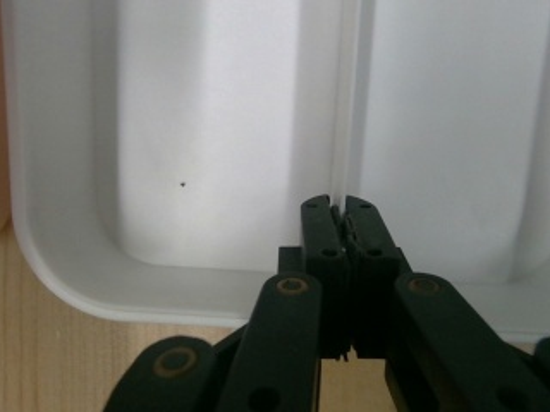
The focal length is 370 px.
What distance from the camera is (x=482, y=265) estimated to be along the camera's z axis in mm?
114

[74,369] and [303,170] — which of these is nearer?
[303,170]

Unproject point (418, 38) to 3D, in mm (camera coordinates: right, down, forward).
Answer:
(40, -47, 101)

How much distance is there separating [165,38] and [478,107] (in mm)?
90

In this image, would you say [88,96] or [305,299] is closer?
[305,299]

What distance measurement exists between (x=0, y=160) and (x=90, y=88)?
41 mm

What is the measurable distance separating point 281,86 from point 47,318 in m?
0.111

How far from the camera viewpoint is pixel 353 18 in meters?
0.097

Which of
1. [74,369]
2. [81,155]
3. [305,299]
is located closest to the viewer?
[305,299]

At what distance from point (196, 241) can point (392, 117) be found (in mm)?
68

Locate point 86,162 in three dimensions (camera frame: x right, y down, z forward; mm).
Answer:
(-51, -12, 103)

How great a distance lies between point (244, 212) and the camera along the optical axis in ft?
0.370

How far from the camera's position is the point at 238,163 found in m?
0.109

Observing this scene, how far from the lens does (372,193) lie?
0.110 meters

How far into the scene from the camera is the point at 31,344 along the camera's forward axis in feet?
0.437

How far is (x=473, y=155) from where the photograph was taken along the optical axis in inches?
4.26

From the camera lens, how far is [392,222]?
0.112 m
